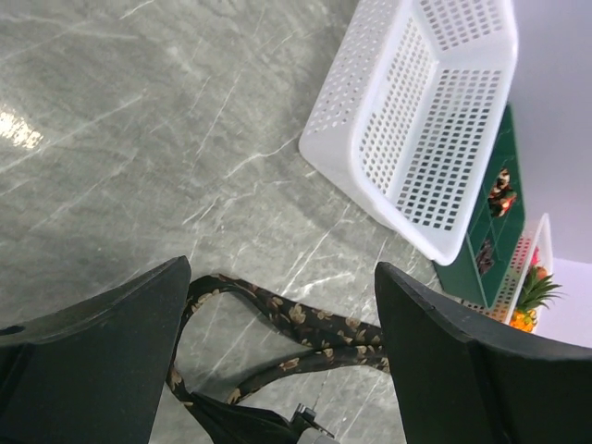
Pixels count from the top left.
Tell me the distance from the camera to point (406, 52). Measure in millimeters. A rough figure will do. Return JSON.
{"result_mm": 484}
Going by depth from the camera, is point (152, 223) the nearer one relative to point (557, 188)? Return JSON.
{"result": true}
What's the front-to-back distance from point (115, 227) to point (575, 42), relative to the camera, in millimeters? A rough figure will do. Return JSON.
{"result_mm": 207}
